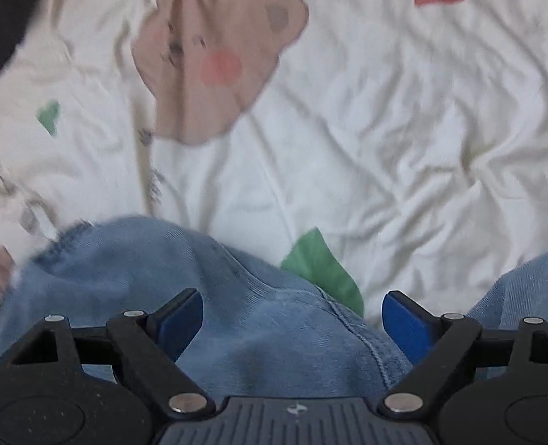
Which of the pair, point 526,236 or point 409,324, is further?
point 526,236

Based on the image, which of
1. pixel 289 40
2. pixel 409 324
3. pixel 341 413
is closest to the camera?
pixel 341 413

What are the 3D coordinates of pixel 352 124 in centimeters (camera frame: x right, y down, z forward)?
(5.6, -7.1, 25.5)

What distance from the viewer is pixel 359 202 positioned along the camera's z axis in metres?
0.24

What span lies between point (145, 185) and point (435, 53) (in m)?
0.26

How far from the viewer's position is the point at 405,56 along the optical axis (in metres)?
0.25

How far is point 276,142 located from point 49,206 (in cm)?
24.0

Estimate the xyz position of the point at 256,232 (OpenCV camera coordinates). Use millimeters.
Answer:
(-12, 7, 260)

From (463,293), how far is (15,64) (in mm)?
599

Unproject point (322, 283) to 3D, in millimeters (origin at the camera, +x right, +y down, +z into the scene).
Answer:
(32, 41, 243)

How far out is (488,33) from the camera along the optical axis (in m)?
0.24

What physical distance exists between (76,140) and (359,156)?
0.27m

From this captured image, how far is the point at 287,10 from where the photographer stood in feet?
0.94

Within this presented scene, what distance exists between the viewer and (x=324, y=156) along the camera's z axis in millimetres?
256

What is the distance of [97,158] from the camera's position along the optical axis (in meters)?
0.31

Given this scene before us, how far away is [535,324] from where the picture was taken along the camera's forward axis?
0.275 ft

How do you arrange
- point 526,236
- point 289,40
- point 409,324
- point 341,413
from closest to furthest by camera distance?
point 341,413
point 409,324
point 526,236
point 289,40

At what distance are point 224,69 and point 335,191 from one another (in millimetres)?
144

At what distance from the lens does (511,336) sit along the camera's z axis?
0.08m

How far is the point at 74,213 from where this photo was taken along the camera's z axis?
12.14 inches

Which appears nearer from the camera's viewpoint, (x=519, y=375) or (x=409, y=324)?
(x=519, y=375)

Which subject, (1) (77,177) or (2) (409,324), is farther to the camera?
(1) (77,177)
